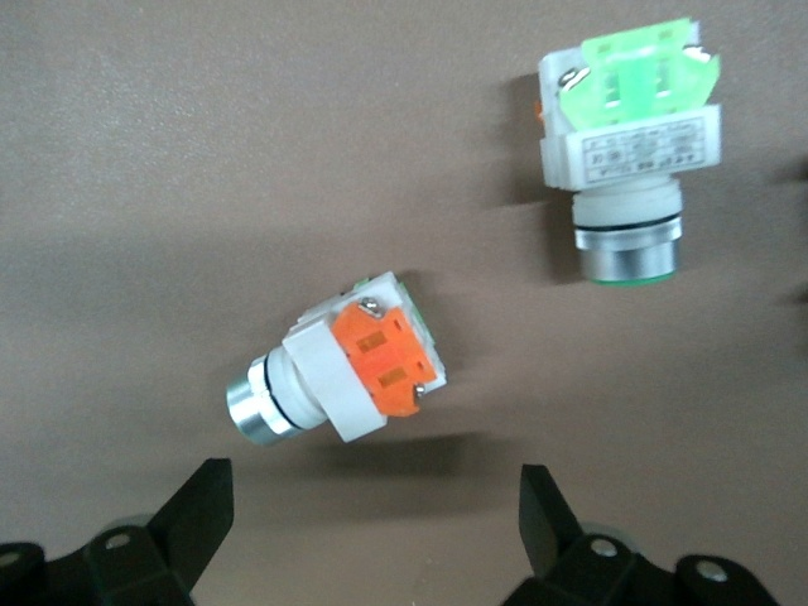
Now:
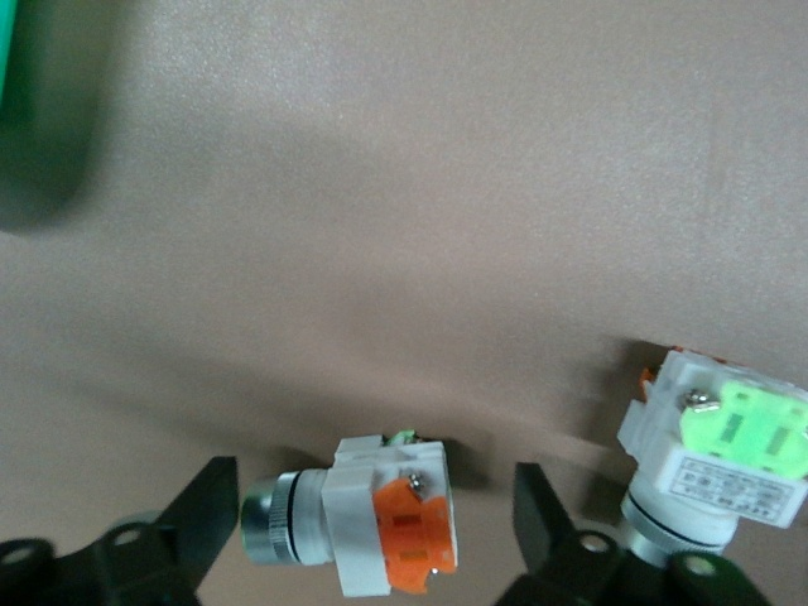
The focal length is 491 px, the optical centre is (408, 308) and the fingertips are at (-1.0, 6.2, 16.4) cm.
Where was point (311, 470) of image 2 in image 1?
[278, 347]
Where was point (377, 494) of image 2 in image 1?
[334, 326]
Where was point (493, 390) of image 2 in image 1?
[410, 201]
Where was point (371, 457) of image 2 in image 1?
[328, 308]
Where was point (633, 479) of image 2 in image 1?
[572, 210]
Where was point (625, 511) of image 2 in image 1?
[581, 244]
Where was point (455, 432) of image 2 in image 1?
[406, 263]
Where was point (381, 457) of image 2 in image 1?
[336, 302]
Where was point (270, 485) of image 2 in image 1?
[247, 375]
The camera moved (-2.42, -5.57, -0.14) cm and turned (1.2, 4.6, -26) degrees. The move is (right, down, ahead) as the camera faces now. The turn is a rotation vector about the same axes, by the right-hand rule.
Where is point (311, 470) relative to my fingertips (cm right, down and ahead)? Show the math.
Match in image 1: (278, 347)
Lens distortion: small
Corrected for the turn = (278, 347) rotated by (-1.2, -4.6, 26) degrees = (230, 287)
Parallax in y = 287 − 470 = -183 px
Pixels from centre = 287 − 308 = -21 px
Depth = (focal length × move down − pixels from centre × move ahead) / parallax = (491 × (-5.57) − (-21) × (-0.14)) / (-183) = (-2734.87 − 2.94) / (-183) = -2737.81 / (-183) = 15.0 cm
Right of the camera = (x − centre x) × depth / focal length = (311 − 408) × 15.0 / 491 = -3.0 cm
Down from the camera = (y − centre y) × depth / focal length = (470 − 308) × 15.0 / 491 = 4.9 cm
From the fingertips = (right, down, depth) − fingertips = (-3.0, 4.9, 15.0) − (-1.0, 6.2, 16.4) = (-2.0, -1.3, -1.4) cm
Is that point where the fingertips would close? maybe
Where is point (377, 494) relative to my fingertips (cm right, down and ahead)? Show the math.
Match in image 1: (334, 326)
Lens distortion: small
Corrected for the turn = (334, 326) rotated by (-1.2, -4.6, 26) degrees = (292, 293)
Parallax in y = 293 − 494 = -201 px
Pixels from centre = 293 − 308 = -15 px
Depth = (focal length × move down − pixels from centre × move ahead) / parallax = (491 × (-5.57) − (-15) × (-0.14)) / (-201) = (-2734.87 − 2.1) / (-201) = -2736.97 / (-201) = 13.6 cm
Right of the camera = (x − centre x) × depth / focal length = (377 − 408) × 13.6 / 491 = -0.9 cm
Down from the camera = (y − centre y) × depth / focal length = (494 − 308) × 13.6 / 491 = 5.2 cm
From the fingertips = (right, down, depth) − fingertips = (-0.9, 5.2, 13.6) − (-1.0, 6.2, 16.4) = (0.1, -1.0, -2.8) cm
Is that point where the fingertips would close? maybe
